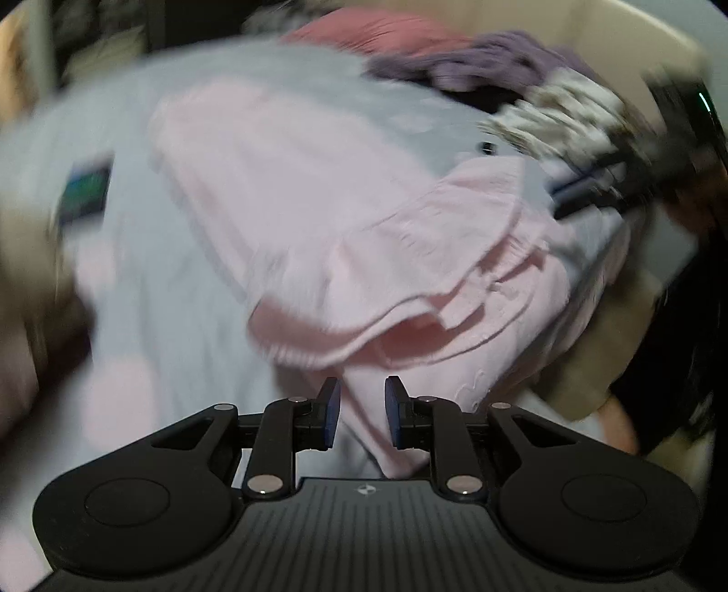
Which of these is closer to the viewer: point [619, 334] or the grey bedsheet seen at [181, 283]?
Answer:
The grey bedsheet seen at [181, 283]
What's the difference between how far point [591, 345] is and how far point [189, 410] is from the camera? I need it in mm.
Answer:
Approximately 698 millimetres
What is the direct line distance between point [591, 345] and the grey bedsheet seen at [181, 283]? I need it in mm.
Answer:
Approximately 1096 millimetres
